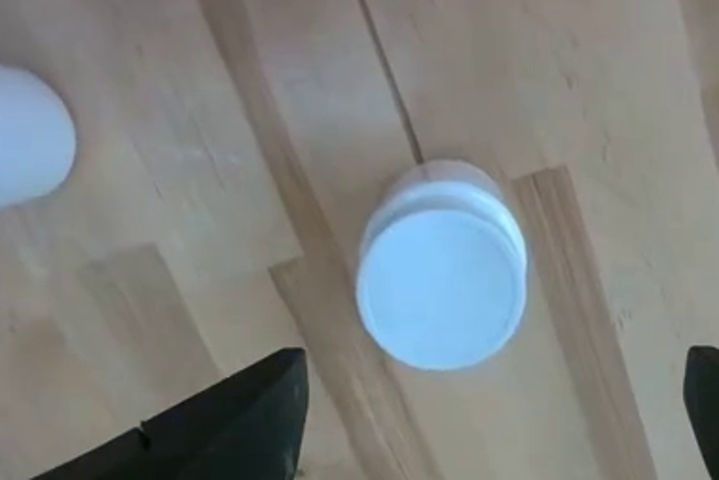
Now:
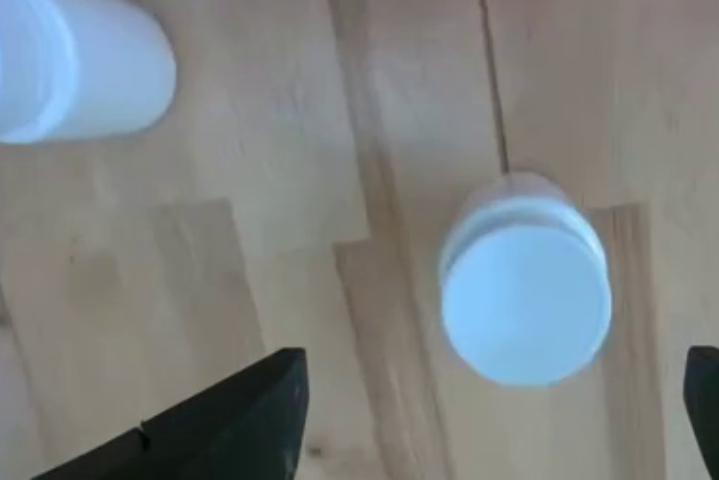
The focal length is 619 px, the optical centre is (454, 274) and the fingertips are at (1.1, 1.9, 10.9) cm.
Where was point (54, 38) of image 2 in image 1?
out of view
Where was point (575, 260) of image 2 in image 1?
[475, 236]
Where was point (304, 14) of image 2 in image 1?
[188, 45]
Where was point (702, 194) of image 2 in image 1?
[617, 146]
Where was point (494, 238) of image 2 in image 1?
[394, 229]
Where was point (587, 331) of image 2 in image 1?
[502, 302]
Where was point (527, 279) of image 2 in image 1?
[435, 263]
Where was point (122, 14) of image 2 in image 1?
out of view
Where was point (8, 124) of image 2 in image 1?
out of view
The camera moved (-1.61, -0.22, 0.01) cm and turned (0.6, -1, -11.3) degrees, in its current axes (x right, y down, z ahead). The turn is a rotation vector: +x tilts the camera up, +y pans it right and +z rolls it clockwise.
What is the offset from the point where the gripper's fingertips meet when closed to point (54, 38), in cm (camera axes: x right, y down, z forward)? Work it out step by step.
In image 1: out of view, so can't triangulate
Depth ≈ 13.7 cm
Right of the camera ≈ -9.0 cm
Down from the camera ≈ -5.3 cm
Offset = (right, down, depth) - fingertips = (-9.0, -5.3, 13.7) - (1.1, 1.9, 10.9) = (-10.1, -7.2, 2.8) cm
Between the fingers? no
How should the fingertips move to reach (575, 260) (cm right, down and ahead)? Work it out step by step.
In image 1: (475, 236)
Lens distortion: small
Without the rotation = (475, 236) rotated by (-0.6, 1, 11.3) degrees = (492, 248)
Shift in x = 492 - 575 = -83 px
Pixels from centre = 492 - 454 = 38 px
Depth = (focal length * move right - pixels from centre * move ahead) / shift = (619 * (-1.61) - 38 * 0.01) / (-83) = (-996.59 - 0.38) / (-83) = -996.97 / (-83) = 12.0 cm
Right of the camera = (x - centre x) * depth / focal length = (575 - 454) * 12.0 / 619 = 2.3 cm
Down from the camera = (y - centre y) * depth / focal length = (260 - 274) * 12.0 / 619 = -0.3 cm
Offset = (right, down, depth) - fingertips = (2.3, -0.3, 12.0) - (1.1, 1.9, 10.9) = (1.2, -2.2, 1.1) cm
Between the fingers? no
